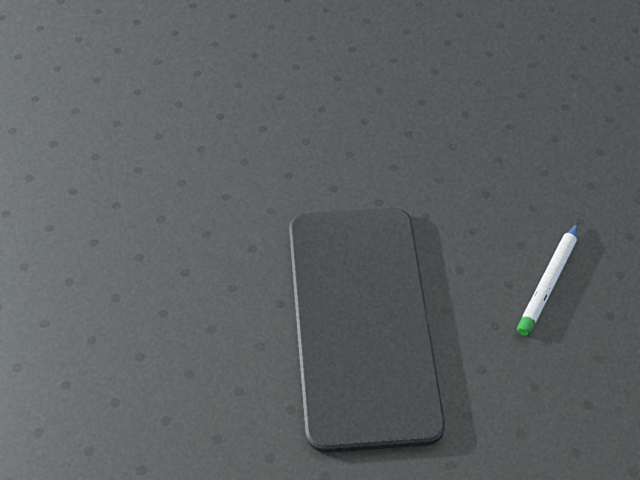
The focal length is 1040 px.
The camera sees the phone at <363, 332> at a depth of 23.7 inches.
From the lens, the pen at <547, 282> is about 24.5 inches away.
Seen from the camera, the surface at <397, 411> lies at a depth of 22.6 inches.
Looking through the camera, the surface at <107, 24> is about 29.8 inches away.
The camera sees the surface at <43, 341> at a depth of 23.8 inches.
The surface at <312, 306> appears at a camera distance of 24.1 inches.
